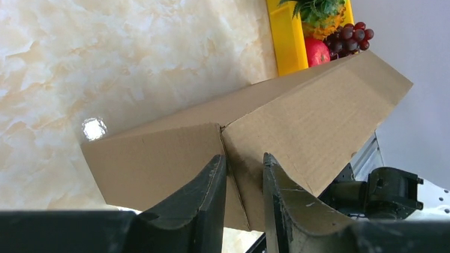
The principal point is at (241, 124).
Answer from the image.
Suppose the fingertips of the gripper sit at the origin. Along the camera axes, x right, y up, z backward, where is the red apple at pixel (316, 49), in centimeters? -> (12.2, 14.2, -32.9)
